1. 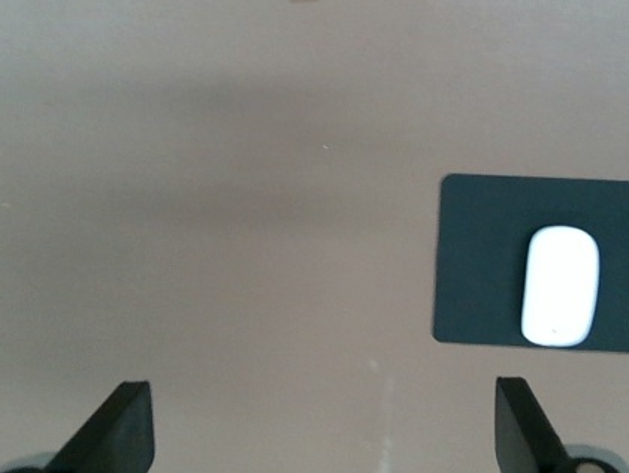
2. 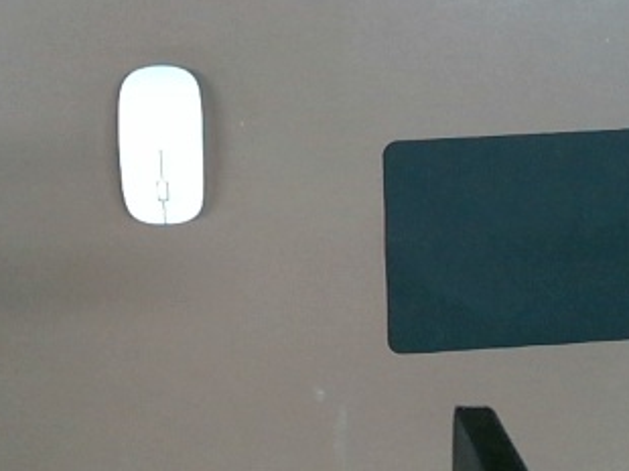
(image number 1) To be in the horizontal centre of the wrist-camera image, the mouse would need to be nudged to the left.
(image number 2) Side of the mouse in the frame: left.
